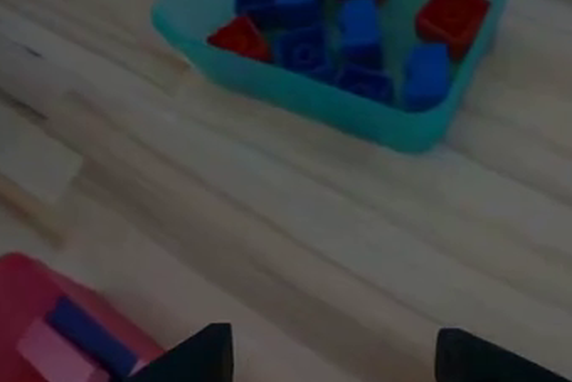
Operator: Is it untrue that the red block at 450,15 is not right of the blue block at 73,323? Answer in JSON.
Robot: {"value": "yes"}
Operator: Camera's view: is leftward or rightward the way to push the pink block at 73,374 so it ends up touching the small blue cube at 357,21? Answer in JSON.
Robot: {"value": "rightward"}
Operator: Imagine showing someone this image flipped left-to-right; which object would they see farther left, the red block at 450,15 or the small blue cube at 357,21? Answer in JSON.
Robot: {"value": "the red block"}
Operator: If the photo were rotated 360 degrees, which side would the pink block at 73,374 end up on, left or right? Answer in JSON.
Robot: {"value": "left"}
